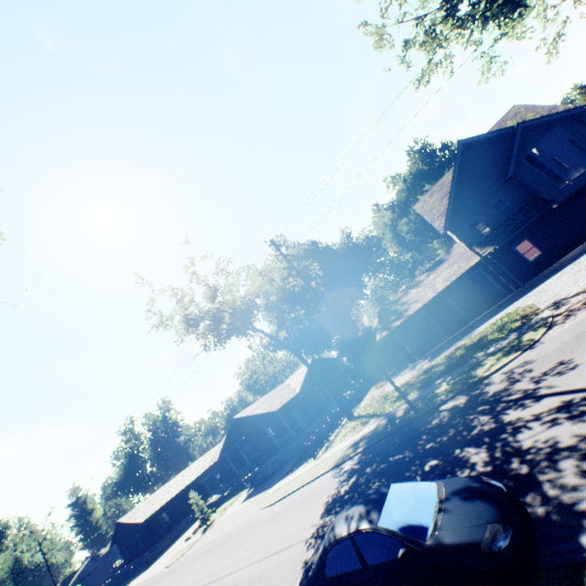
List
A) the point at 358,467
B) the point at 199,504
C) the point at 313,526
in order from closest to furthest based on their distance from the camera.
the point at 313,526, the point at 358,467, the point at 199,504

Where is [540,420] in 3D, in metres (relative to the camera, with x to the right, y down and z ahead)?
(6.32, 3.26, 7.48)

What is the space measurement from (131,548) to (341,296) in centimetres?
5025

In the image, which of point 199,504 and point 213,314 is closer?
point 213,314

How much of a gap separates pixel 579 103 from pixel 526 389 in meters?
59.8

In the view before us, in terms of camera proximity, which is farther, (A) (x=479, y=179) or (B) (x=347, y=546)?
(A) (x=479, y=179)

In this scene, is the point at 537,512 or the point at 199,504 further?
the point at 199,504

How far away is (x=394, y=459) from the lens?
38.7 ft

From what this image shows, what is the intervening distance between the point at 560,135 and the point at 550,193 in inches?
253

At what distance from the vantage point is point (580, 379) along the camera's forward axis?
773cm

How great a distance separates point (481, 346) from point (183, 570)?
2505cm

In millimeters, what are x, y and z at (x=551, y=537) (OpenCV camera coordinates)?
(4259, 4018, 4824)

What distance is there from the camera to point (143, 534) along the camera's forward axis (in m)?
39.7

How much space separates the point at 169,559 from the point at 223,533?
11.8 m

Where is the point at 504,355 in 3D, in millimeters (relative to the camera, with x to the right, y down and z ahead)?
(9077, 2686, 12547)

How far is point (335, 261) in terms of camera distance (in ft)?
177

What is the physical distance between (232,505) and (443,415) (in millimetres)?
27386

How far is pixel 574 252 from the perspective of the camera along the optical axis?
1970 cm

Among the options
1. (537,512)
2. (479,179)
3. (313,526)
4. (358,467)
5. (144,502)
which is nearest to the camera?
(537,512)

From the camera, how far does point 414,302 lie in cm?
2628

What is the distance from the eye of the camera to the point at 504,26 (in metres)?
17.6

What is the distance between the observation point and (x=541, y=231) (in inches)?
835

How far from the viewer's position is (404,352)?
26984 millimetres
